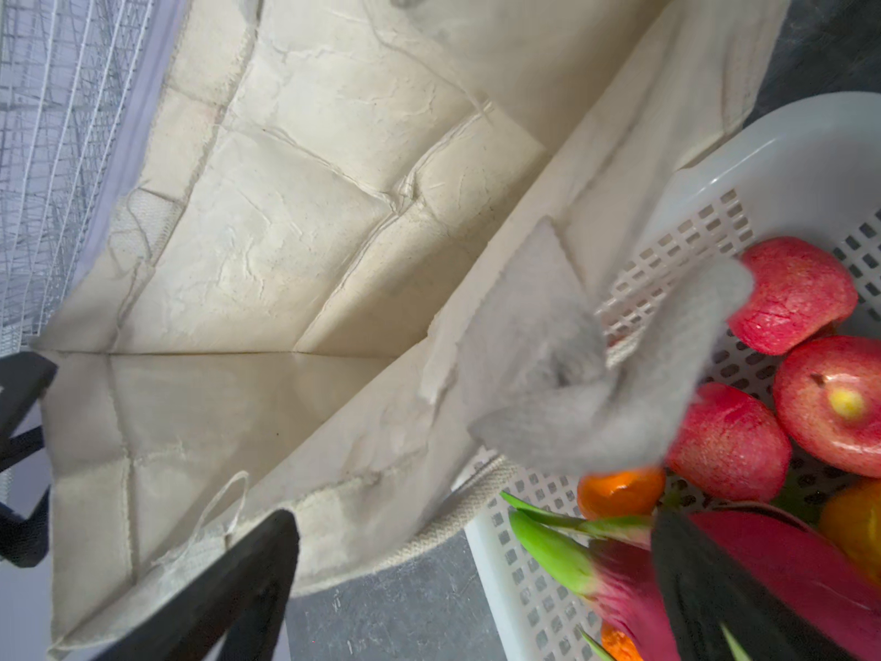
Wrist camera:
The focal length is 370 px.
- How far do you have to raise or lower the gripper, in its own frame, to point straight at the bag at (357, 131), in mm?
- 82 mm up
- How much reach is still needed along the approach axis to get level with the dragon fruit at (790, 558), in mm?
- 30 mm
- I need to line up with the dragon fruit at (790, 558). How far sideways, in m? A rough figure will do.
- 0.13 m right
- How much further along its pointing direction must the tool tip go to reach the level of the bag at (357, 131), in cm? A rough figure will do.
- 17 cm
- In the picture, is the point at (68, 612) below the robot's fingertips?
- yep
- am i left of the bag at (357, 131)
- nope
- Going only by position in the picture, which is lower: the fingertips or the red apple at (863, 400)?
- the fingertips
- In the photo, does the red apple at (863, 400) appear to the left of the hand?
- nope
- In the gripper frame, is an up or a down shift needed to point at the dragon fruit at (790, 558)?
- down
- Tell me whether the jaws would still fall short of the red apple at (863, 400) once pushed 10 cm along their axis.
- nope
